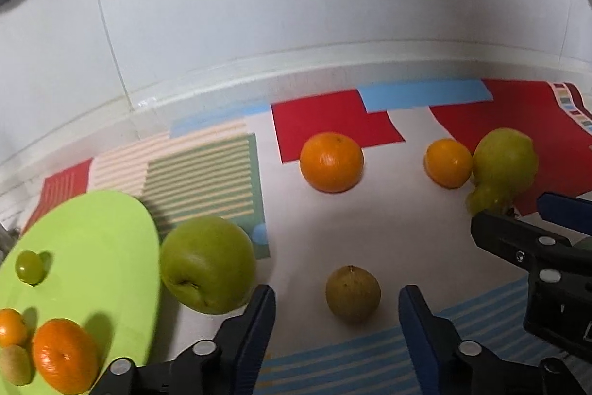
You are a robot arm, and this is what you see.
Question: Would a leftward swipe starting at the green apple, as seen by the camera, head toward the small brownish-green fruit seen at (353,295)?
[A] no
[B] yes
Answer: [A]

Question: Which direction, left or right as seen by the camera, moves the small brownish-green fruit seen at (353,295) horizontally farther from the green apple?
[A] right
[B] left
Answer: [A]

